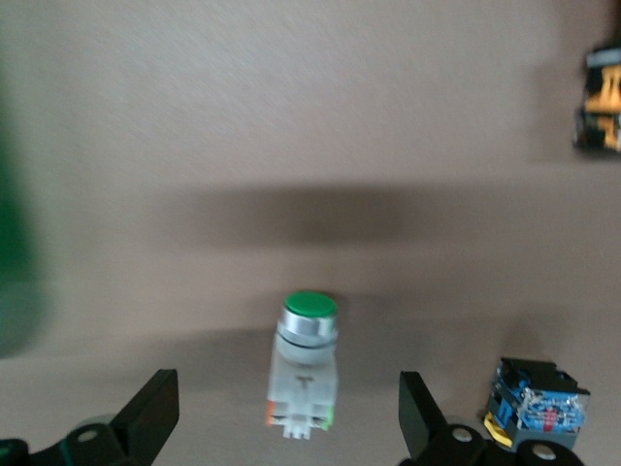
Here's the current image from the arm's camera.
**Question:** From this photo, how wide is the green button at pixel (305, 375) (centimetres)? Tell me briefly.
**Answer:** roughly 3.2 centimetres

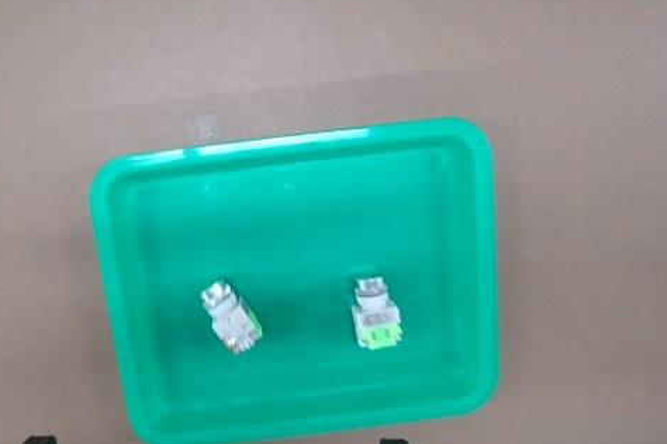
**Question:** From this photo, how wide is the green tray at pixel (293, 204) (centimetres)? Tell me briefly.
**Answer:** roughly 33.0 centimetres

